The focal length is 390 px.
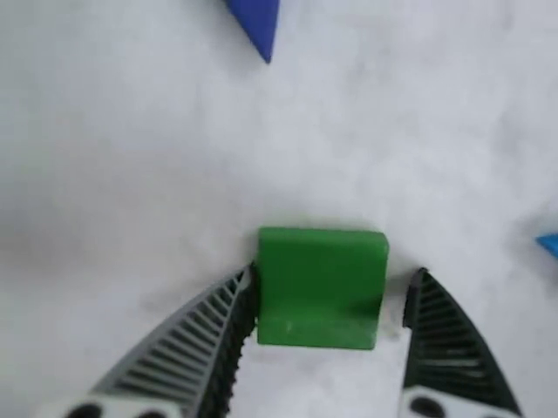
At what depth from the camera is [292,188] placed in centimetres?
10.5

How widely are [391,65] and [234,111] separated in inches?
1.55

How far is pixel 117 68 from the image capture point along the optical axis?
0.311 ft

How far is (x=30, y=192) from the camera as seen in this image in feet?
0.347

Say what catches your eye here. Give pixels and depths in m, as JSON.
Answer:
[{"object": "green square", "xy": [322, 292], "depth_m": 0.106}]

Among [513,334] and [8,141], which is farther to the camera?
[513,334]

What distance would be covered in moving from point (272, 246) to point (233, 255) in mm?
15

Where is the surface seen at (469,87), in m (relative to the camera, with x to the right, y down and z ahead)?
(0.046, -0.029, 0.096)

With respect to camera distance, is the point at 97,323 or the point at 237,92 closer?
the point at 237,92

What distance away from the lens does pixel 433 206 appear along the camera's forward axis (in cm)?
10.7

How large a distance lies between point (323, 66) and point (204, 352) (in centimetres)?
7.2

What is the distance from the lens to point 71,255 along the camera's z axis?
112 mm

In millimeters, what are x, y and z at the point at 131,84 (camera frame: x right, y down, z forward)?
(-36, -30, 96)

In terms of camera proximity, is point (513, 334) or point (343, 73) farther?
point (513, 334)

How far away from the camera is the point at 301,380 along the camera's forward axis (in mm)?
128

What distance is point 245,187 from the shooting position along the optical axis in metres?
0.105

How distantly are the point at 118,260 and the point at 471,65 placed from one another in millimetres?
106

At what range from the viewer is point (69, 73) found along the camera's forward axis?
0.312 feet
